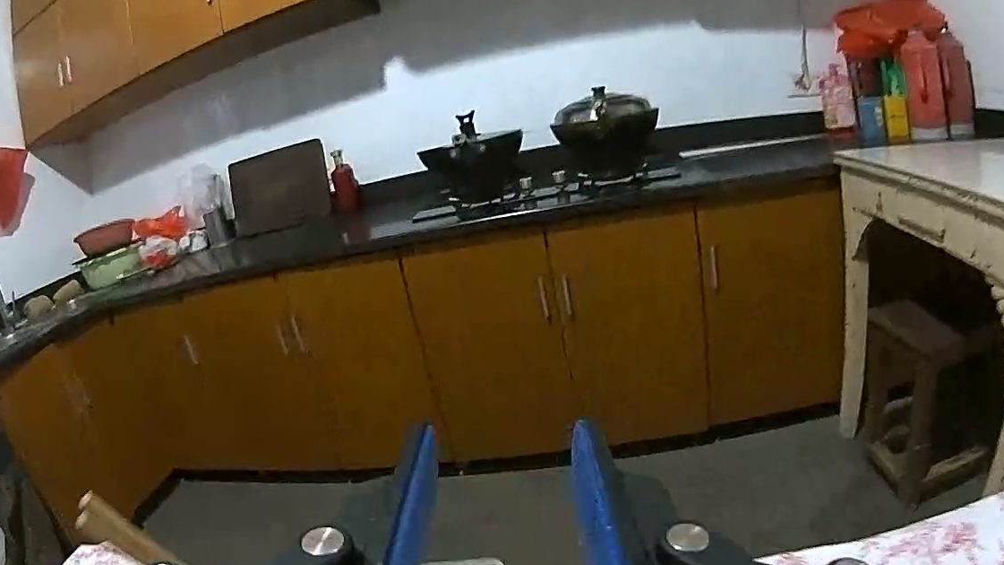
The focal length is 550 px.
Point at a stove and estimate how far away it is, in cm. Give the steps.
Position in the image: (563, 188)
Endpoints: (414, 215), (678, 169)
Span in the image = sqrt((678 - 414)^2 + (215 - 169)^2) = 268 px
Actual span ≈ 76.0 cm
Distance = focal length * actual span / span in the image = 550 * 76.0 / 268 = 156.0 cm
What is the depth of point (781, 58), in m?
1.625
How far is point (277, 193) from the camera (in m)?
1.912
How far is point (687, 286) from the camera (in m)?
1.349
